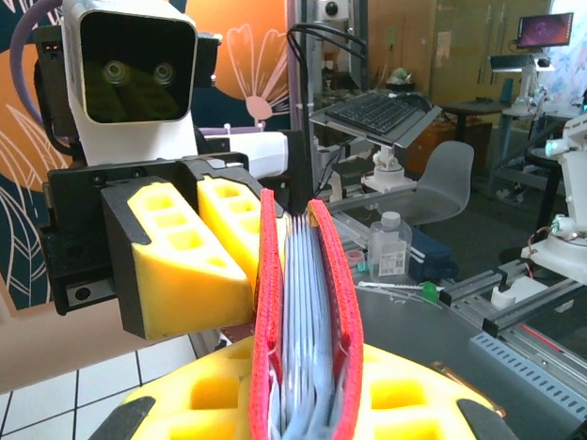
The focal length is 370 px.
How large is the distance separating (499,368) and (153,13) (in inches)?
28.21

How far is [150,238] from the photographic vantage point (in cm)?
11.7

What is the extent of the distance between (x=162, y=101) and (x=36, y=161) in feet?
1.849

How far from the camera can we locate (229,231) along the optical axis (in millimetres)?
134

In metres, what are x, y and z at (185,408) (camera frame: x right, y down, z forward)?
(-0.020, 0.035, 0.067)

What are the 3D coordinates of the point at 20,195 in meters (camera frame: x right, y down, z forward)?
(-0.443, -0.040, 0.596)

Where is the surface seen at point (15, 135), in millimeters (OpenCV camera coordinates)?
(-427, -129, 566)

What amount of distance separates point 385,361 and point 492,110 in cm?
397.0

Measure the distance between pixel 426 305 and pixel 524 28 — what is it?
379.9 cm

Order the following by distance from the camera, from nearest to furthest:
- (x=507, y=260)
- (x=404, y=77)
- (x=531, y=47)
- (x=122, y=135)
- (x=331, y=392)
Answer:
1. (x=331, y=392)
2. (x=122, y=135)
3. (x=507, y=260)
4. (x=531, y=47)
5. (x=404, y=77)

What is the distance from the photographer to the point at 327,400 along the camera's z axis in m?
0.061

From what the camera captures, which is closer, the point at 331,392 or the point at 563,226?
the point at 331,392

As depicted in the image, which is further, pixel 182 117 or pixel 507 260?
pixel 507 260

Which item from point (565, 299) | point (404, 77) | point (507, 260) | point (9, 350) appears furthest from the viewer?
point (404, 77)

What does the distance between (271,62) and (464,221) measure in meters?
2.833

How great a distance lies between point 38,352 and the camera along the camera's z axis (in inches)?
27.08

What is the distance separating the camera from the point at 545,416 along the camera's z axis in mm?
544

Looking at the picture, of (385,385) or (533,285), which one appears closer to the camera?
(385,385)

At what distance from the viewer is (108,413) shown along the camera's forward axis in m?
0.578

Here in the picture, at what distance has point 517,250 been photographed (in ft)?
8.592

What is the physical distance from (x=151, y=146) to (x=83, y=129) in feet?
0.093

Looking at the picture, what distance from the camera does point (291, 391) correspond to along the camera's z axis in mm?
61

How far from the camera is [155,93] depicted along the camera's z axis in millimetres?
151
